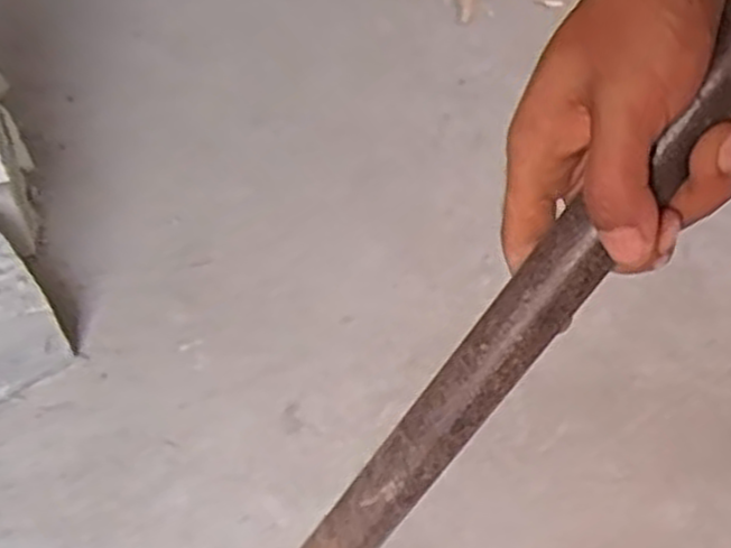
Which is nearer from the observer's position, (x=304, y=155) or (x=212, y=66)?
(x=304, y=155)

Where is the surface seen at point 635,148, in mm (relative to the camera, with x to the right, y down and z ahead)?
(92, -43, 294)

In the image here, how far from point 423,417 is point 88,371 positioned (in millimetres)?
700

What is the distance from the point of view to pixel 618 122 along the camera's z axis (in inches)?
11.47

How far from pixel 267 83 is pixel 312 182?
0.806 ft

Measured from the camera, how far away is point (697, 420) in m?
0.92

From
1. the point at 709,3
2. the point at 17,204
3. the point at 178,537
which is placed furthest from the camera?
the point at 17,204

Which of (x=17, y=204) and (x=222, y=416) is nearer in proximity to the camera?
(x=222, y=416)

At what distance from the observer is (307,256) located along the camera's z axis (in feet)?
3.74

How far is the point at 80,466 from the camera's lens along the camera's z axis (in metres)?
0.92

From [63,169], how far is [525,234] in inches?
39.47

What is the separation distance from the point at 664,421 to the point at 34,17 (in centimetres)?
117.2

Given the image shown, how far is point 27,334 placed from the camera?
3.094 ft

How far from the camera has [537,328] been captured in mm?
345

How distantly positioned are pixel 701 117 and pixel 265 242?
89.0 centimetres

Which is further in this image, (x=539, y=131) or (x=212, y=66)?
(x=212, y=66)

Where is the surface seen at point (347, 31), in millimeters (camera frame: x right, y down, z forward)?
(-24, -398, 1516)

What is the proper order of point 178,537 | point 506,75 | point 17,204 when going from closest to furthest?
point 178,537 < point 17,204 < point 506,75

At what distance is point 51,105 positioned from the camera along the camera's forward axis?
1.32 metres

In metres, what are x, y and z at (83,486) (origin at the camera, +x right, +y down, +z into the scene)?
(-0.268, 0.208, 0.897)

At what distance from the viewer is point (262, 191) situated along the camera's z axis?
1.23 m

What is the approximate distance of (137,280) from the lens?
1102 mm

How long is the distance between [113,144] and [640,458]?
82.6cm
